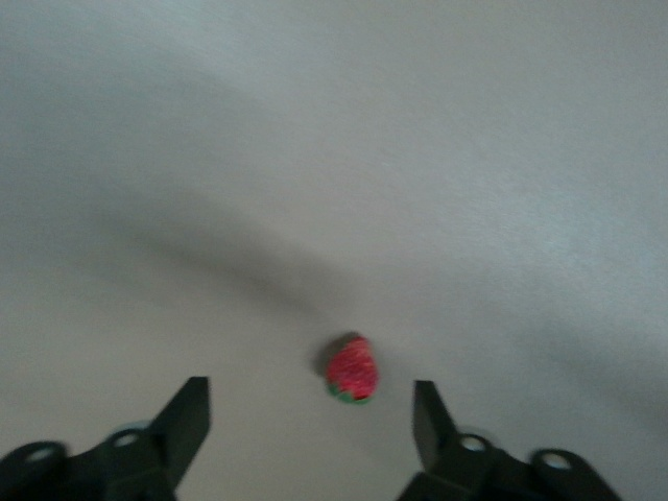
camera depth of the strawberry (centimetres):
23
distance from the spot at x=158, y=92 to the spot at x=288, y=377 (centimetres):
18
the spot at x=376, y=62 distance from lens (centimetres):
21
